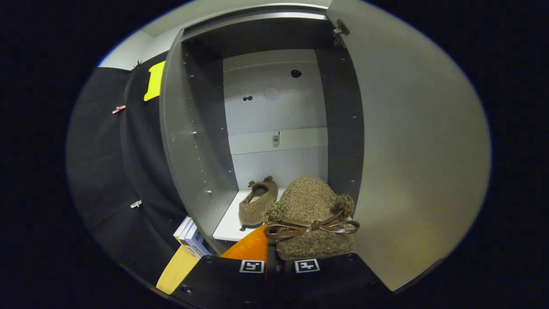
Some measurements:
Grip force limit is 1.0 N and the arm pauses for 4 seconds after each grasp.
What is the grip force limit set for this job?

1.0 N

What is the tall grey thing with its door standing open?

It is a cabinet.

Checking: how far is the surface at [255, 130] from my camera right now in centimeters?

50.2

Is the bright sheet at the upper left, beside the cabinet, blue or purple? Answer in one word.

Yellow

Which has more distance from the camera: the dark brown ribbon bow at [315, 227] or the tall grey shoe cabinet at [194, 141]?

tall grey shoe cabinet

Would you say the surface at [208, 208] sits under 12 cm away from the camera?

no

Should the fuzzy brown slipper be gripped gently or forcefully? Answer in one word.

Gently

